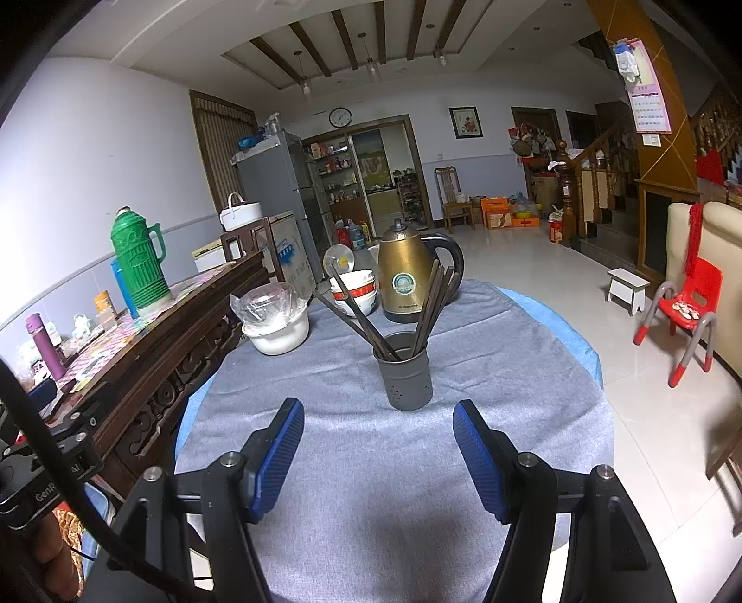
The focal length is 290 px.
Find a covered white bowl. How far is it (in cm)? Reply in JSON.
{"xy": [276, 320], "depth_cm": 63.0}
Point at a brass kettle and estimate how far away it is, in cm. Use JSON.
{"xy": [408, 273], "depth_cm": 62.2}
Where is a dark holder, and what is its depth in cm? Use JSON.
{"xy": [405, 371], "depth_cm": 39.0}
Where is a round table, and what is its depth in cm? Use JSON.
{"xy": [533, 371], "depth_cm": 42.4}
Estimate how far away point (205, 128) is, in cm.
195.9
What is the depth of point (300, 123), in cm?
371.2
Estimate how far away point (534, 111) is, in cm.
329.0
